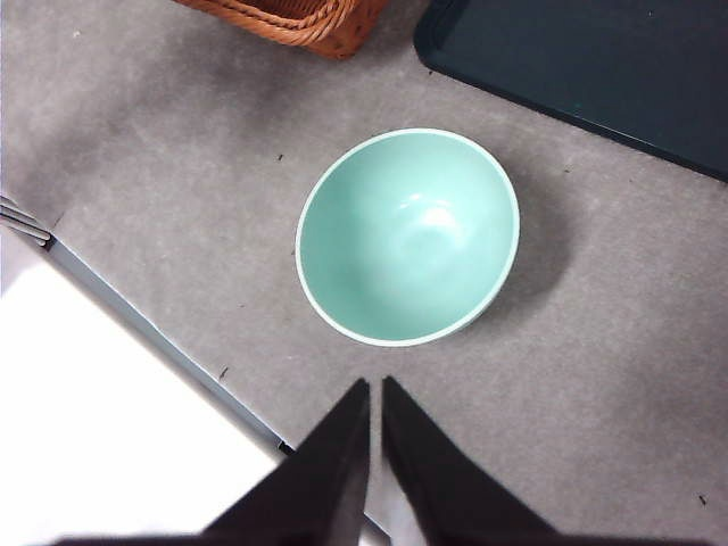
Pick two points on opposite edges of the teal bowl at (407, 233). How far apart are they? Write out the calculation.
Physical size ≈ 12.0 cm
Edge pixels: (297, 237), (518, 237)
Apparent size = 518 - 297 = 221 px
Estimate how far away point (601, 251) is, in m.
0.284
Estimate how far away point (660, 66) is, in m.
0.299
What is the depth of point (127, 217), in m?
0.409
